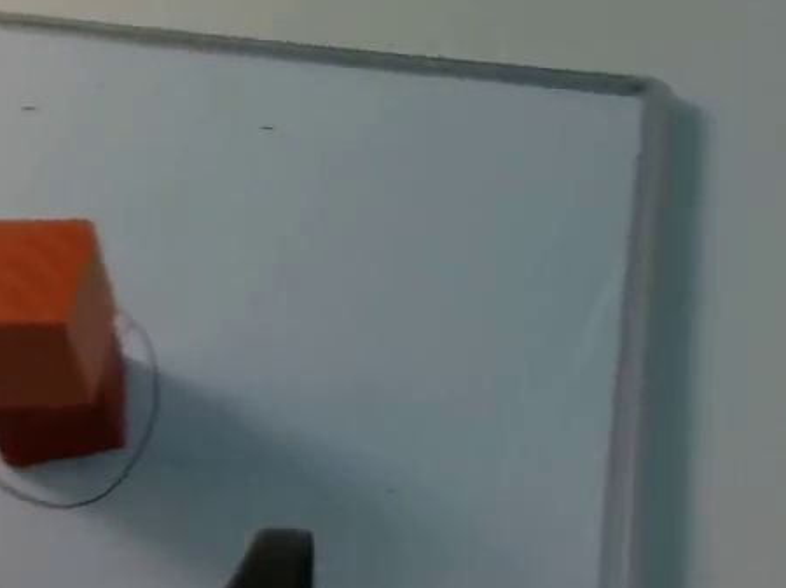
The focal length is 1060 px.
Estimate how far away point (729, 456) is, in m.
0.440
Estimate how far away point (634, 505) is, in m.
0.425
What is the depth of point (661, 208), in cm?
53.7
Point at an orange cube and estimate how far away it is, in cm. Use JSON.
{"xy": [21, 311], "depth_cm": 36.8}
